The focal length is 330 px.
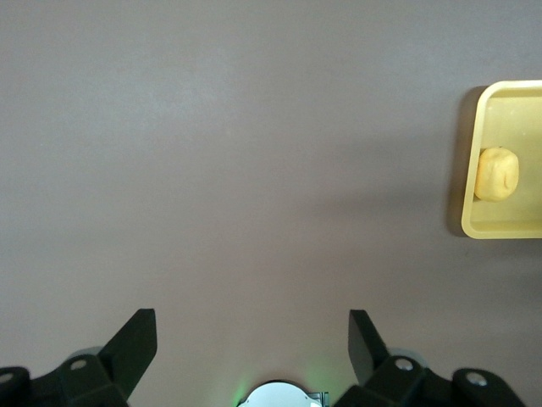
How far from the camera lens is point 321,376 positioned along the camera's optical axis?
674 mm

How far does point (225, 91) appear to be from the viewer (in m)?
0.54

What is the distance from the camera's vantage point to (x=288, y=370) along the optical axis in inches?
26.49

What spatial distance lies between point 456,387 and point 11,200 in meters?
0.74

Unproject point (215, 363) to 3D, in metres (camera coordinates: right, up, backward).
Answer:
(-0.120, -0.323, -0.675)

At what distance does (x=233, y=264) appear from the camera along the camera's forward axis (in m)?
0.62

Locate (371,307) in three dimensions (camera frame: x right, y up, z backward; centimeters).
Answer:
(18.9, -19.3, -63.2)

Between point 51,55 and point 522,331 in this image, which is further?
point 522,331

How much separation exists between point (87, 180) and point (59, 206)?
7.8 centimetres

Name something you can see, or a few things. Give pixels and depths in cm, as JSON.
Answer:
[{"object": "potato", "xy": [497, 174], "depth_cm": 52.6}]

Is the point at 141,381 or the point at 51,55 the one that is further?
the point at 141,381

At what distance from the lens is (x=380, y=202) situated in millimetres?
582

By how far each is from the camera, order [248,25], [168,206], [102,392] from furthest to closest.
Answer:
[168,206] > [248,25] > [102,392]

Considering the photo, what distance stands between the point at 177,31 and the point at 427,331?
0.70m

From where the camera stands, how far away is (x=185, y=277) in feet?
2.07

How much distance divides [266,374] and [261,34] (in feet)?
2.10

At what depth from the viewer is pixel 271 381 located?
67.8cm

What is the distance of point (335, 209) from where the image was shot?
0.59m
